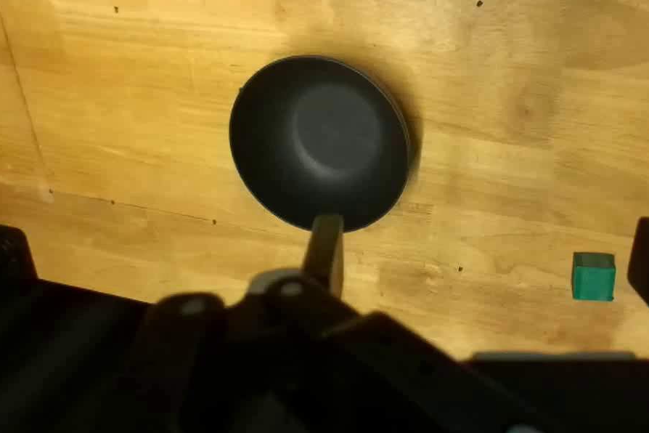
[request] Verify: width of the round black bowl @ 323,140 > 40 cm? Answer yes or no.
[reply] no
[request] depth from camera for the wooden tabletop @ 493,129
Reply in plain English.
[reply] Along the camera's viewing axis, the wooden tabletop @ 493,129 is 50.9 cm out.
